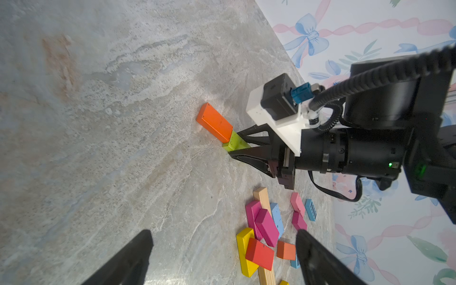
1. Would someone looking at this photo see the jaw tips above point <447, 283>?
yes
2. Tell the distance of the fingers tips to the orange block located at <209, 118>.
166 millimetres
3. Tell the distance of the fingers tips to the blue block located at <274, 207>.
268 millimetres
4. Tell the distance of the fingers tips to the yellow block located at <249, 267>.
208 millimetres
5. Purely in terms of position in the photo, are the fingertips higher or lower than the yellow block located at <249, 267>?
higher
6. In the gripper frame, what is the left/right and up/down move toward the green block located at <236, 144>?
21 millimetres right, then 33 millimetres down
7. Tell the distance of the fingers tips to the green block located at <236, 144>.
184 millimetres
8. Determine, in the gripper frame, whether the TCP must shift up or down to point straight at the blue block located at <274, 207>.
down
